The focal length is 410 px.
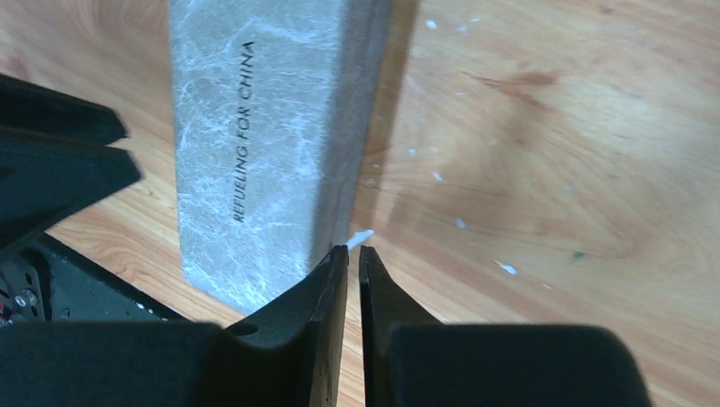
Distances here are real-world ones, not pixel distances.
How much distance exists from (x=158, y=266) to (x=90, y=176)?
0.130 meters

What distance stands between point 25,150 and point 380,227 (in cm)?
12.3

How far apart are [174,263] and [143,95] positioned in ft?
0.322

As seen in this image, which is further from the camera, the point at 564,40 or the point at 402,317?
the point at 564,40

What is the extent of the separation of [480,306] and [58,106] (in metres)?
0.178

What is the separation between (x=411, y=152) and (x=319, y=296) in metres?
0.079

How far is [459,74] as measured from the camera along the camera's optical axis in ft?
0.456

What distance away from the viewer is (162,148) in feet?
0.682

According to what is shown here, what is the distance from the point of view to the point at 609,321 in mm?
152

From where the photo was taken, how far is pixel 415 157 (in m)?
0.157

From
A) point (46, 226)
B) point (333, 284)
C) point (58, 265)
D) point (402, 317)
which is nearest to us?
point (402, 317)

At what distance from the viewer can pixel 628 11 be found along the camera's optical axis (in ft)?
0.374

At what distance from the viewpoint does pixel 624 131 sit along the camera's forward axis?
126 mm

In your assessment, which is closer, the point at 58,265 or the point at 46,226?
the point at 46,226

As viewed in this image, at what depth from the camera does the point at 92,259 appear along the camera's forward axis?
0.275m

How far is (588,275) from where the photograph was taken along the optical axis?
148mm

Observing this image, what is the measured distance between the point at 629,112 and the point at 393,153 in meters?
0.080

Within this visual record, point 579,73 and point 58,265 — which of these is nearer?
point 579,73

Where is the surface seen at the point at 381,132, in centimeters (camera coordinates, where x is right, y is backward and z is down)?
(0.9, -15.8, -2.8)

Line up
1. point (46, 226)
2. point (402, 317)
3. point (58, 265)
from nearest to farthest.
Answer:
point (402, 317)
point (46, 226)
point (58, 265)

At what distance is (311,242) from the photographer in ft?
0.484

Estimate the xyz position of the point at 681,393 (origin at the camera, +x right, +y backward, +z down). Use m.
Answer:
(0.124, -0.152, 0.073)

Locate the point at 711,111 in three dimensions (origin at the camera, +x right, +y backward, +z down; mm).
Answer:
(103, -115, -27)
